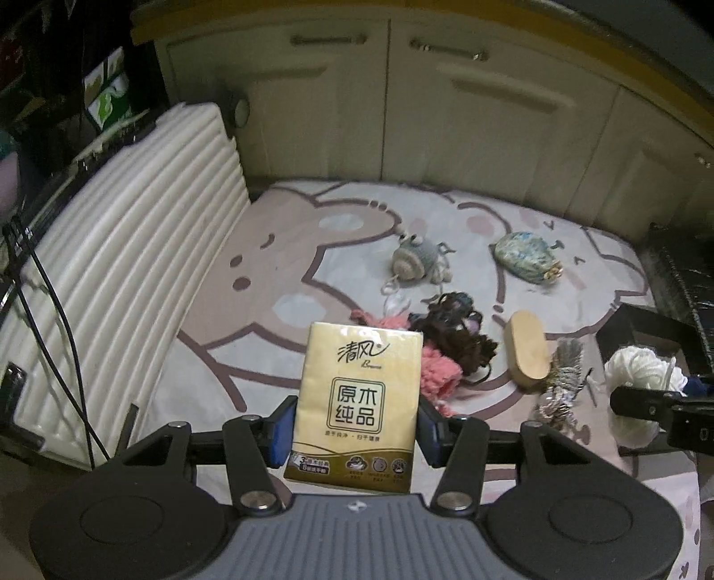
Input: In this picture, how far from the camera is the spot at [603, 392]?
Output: 33 cm
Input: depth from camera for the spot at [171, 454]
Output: 7 cm
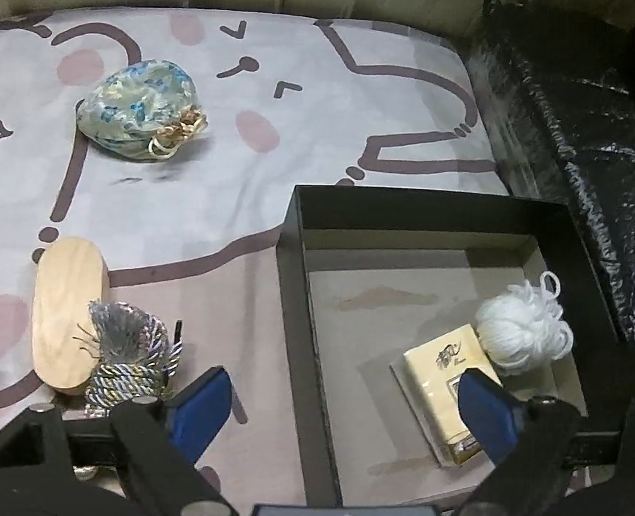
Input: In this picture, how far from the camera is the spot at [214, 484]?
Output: 24 cm
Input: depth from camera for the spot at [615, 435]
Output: 8 cm
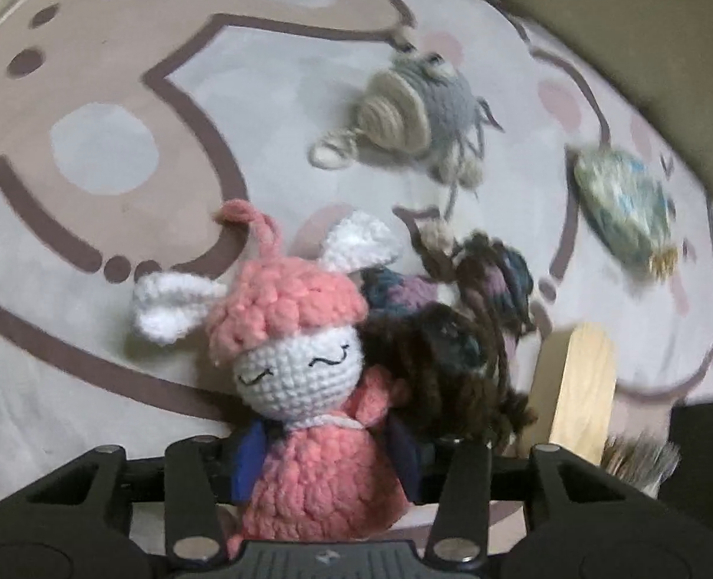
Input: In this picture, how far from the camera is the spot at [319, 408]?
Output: 13 cm
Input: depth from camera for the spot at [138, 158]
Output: 18 cm
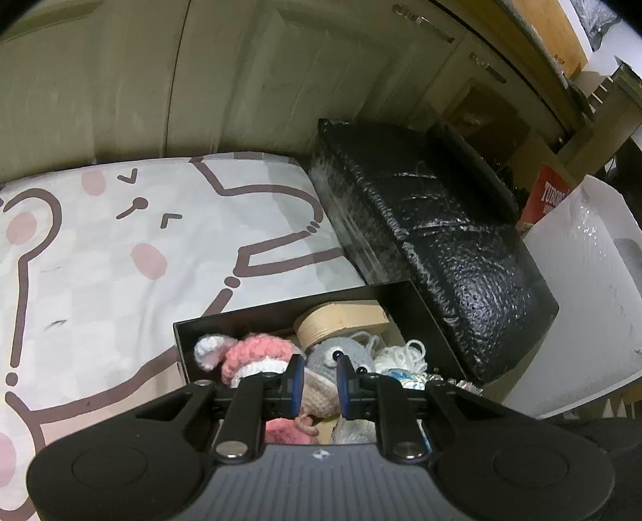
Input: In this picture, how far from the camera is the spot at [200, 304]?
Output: 24 cm
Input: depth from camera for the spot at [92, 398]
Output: 16 cm
